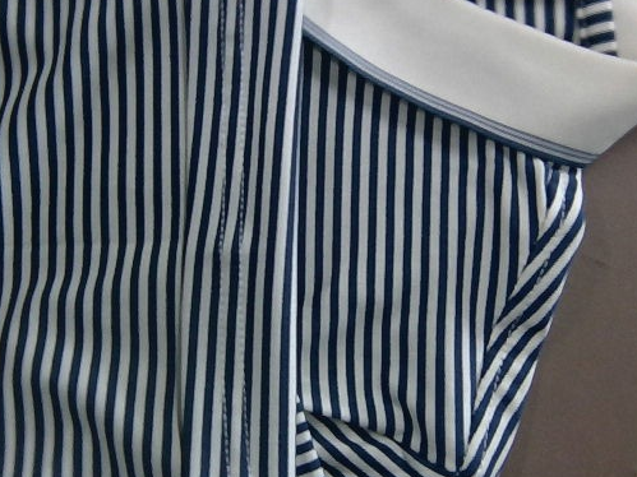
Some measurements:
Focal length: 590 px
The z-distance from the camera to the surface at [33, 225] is 199 mm.
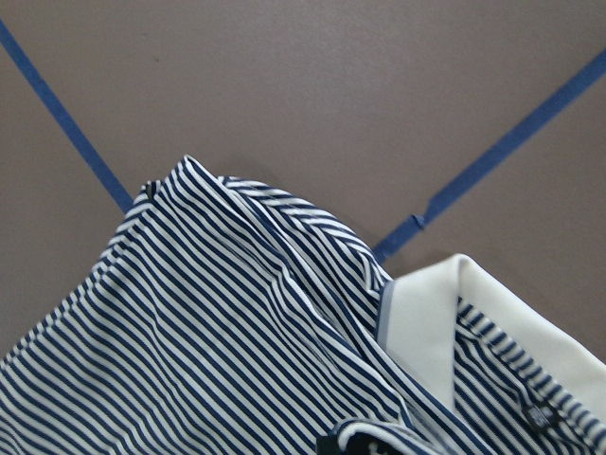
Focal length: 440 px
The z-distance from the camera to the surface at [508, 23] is 245 mm.
